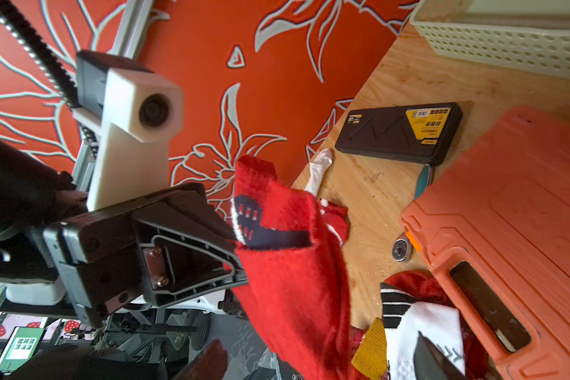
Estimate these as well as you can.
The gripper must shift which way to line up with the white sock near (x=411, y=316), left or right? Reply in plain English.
Going by the photo, right.
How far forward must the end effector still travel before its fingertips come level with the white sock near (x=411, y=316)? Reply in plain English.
About 142 millimetres, forward only.
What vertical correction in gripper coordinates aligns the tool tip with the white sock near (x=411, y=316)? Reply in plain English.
It's 141 millimetres down.
